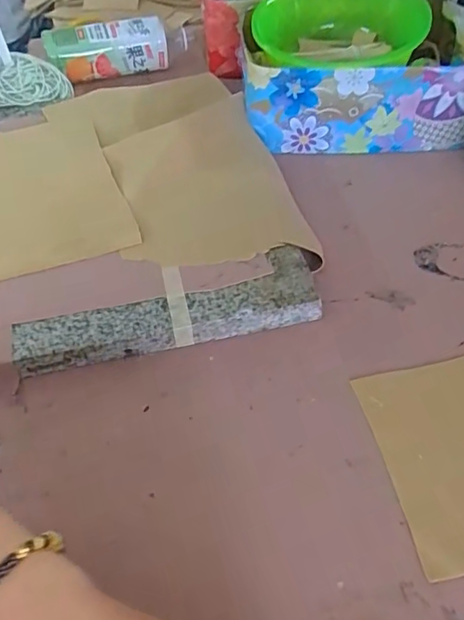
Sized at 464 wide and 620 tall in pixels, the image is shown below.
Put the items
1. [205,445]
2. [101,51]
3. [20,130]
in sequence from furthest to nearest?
[101,51]
[20,130]
[205,445]

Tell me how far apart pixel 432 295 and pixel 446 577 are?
0.776 ft

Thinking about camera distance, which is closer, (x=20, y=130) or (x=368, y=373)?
(x=368, y=373)

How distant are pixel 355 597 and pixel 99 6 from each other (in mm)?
948

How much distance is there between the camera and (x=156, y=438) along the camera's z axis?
0.391 meters

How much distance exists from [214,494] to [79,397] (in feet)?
0.426

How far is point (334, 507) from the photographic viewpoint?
0.355 metres

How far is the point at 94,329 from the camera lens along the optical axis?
42.8 cm

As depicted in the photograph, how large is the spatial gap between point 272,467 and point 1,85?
0.548 meters

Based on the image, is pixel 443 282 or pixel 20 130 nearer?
pixel 443 282

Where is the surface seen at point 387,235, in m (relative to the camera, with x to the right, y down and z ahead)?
(0.152, -0.073, 0.528)

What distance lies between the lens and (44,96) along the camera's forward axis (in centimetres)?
66.7

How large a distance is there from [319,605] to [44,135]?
1.770 feet

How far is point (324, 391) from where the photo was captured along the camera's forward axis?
0.411 meters

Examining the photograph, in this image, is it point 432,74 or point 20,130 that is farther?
point 20,130

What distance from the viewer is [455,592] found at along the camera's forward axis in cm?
31.7

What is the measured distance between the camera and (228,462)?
1.241ft

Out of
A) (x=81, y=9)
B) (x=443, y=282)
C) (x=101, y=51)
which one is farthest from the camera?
(x=81, y=9)

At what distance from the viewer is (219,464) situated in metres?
0.377

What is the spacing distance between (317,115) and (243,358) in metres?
0.304

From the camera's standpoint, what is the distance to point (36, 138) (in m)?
0.608

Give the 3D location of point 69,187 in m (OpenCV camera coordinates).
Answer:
(-0.161, -0.122, 0.542)

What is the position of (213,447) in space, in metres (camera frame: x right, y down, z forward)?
(-0.013, 0.098, 0.386)
